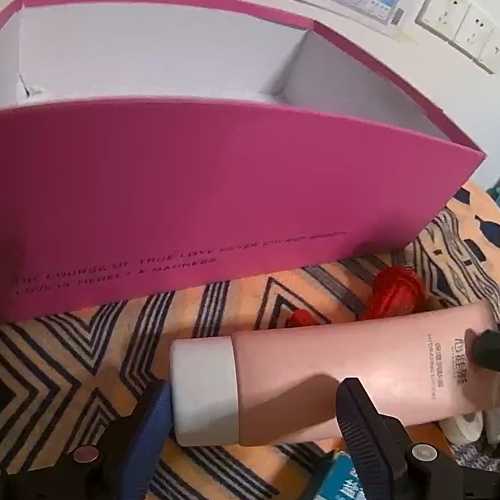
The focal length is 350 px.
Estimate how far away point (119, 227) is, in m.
0.12
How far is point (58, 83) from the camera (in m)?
0.24
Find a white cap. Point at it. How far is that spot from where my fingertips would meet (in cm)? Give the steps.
Where the fingertips would meet: pixel (255, 386), depth ≈ 13.1 cm
White cap: pixel (202, 366), depth ≈ 12.2 cm
Ahead = object depth - fingertip depth = 12.2 - 13.1 = -0.9 cm
Right of the fingertips ≈ -1.9 cm
Down from the fingertips ≈ -1.0 cm
Distance = sqrt(ahead^2 + right^2 + down^2) = sqrt((-0.9)^2 + (-1.9)^2 + (-1.0)^2) = 2.3 cm
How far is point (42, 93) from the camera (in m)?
0.23
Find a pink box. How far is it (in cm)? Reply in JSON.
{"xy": [114, 143], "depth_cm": 9.0}
